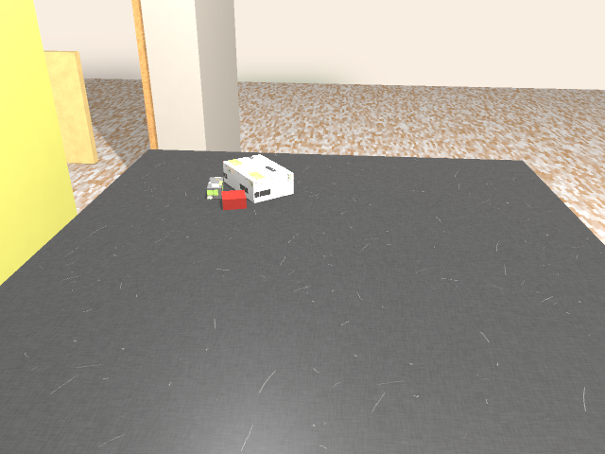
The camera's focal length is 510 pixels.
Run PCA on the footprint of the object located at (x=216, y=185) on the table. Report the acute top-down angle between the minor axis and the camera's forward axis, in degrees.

87°.

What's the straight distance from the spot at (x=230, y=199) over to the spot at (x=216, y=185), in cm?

7 centimeters.

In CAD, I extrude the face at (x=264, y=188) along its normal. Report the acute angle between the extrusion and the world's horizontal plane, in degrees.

0°.

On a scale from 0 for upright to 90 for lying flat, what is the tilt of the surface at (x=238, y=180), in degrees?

0°.

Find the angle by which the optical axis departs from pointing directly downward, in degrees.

64°.

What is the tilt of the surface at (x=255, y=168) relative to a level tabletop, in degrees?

0°.

